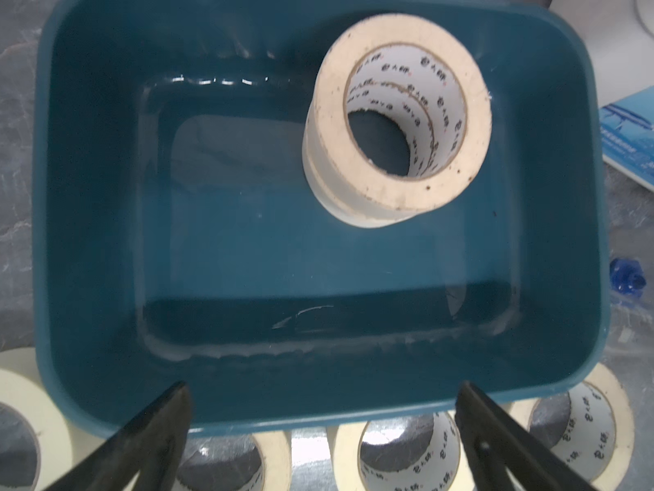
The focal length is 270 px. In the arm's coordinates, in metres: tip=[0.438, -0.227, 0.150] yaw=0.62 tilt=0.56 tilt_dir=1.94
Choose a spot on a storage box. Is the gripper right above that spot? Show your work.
Storage box: pixel (92, 213)
Going straight down, the gripper lands at: (296, 319)
Error right in the image ≈ -0.133 m
Error up in the image ≈ 0.073 m
Image right, in the arm's axes = (cos(yaw), sin(yaw)) = (cos(0.62), sin(0.62)) = (0.814, 0.581)
Image up, in the arm's axes = (-sin(yaw), cos(yaw)) = (-0.581, 0.814)
Move = error right × image right + error up × image up = -0.133 × (0.814, 0.581) + 0.073 × (-0.581, 0.814) = (-0.151, -0.018) m
Target = tip + move = (0.438, -0.227) + (-0.151, -0.018) = (0.287, -0.245) m
Distance to move = √((-0.151)² + (-0.018)²) = 0.152 m
Lined up (within 0.02 m)? 0.152 ≥ 0.02, so no
